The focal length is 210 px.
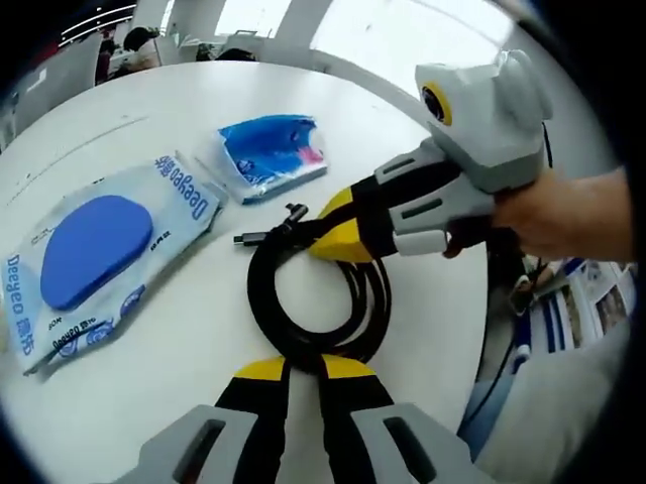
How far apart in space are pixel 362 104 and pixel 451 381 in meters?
0.73

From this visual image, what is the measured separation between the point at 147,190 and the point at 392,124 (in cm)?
64.2

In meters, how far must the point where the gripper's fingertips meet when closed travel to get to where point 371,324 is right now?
0.05

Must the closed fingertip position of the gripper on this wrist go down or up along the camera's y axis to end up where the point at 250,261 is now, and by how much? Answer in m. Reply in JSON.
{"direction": "up", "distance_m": 0.045}

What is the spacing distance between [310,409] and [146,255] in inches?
5.81

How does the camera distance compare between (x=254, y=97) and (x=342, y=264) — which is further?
(x=254, y=97)

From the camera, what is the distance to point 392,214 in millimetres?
121

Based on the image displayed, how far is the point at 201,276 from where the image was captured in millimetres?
129

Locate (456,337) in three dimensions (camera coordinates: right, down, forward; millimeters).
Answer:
(153, 91, 183)

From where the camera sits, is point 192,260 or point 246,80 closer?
point 192,260

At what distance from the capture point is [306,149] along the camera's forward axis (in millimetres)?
230

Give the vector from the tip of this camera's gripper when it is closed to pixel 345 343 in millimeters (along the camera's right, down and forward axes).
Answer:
(23, 12, 16)

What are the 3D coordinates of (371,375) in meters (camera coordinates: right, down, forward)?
(0.024, 0.052, 0.079)

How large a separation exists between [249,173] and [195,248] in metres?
0.08

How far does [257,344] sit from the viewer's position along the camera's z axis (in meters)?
0.12

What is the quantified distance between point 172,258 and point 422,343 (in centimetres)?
21.1

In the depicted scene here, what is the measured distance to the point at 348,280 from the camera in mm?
167

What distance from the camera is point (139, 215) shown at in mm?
120

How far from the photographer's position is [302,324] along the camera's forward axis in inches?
5.42

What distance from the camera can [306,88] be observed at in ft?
1.51

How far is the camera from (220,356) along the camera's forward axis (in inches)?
4.26

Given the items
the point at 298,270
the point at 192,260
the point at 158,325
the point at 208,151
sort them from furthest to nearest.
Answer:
the point at 208,151 → the point at 298,270 → the point at 192,260 → the point at 158,325

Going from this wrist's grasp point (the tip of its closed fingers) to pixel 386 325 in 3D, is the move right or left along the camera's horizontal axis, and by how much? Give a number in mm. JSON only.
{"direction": "right", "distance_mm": 56}

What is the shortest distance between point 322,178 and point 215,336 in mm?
191

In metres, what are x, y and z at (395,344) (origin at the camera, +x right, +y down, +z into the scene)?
(0.064, 0.074, 0.155)

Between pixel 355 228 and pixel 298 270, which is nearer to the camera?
pixel 355 228

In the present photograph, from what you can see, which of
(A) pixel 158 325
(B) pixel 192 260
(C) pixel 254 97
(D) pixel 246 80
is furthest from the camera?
(D) pixel 246 80
